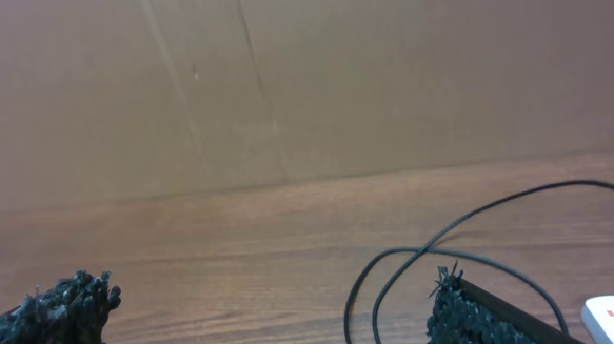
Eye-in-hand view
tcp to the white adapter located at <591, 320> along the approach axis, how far 0.150 metres
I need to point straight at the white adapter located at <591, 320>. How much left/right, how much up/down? Right: 0.283 metres; down: 0.180 metres
